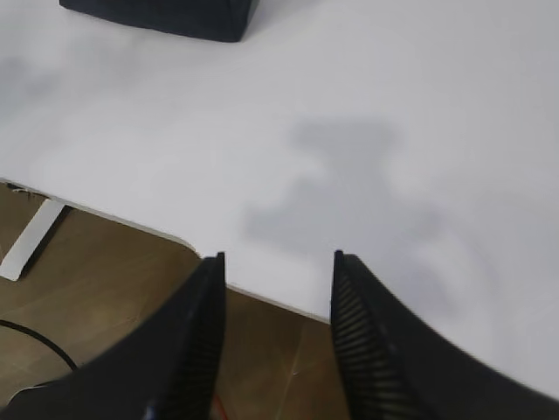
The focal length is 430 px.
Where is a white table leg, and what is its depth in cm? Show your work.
Location: (30, 237)
Edges: (22, 232), (45, 247)
Apparent span = √((45 − 22)² + (247 − 232)²) = 27 px
Actual span ≈ 7.5 cm
Depth = focal length × actual span / apparent span = 430 × 7.5 / 27 = 119.4 cm
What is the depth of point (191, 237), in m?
0.388
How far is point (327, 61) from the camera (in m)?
0.489
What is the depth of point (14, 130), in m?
0.445
